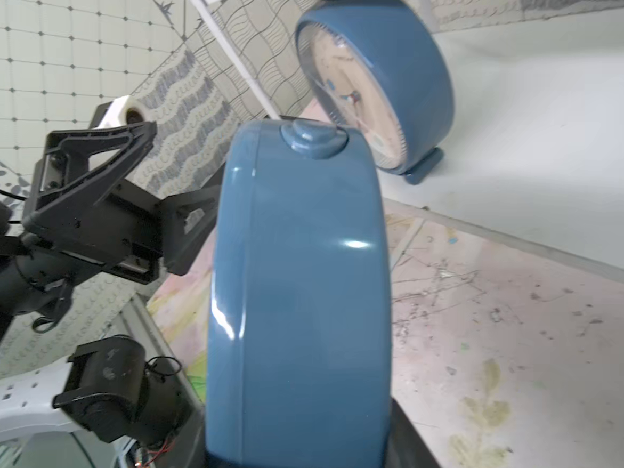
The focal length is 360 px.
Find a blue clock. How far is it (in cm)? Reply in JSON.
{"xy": [371, 59], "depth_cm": 19.5}
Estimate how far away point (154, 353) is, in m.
0.58
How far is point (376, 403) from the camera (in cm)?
6.9
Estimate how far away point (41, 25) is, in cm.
54.2
